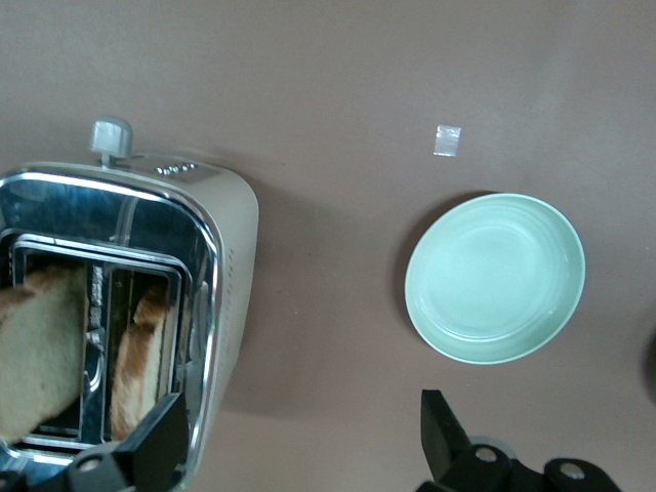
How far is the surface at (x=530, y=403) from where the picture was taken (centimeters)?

about 50.5 centimeters

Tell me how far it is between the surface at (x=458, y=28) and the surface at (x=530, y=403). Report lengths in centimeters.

about 44.9 centimeters

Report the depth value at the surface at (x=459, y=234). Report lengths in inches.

about 16.9 inches

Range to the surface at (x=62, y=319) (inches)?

about 10.2 inches

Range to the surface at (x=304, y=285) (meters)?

about 0.448 meters

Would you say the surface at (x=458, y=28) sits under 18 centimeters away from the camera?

no

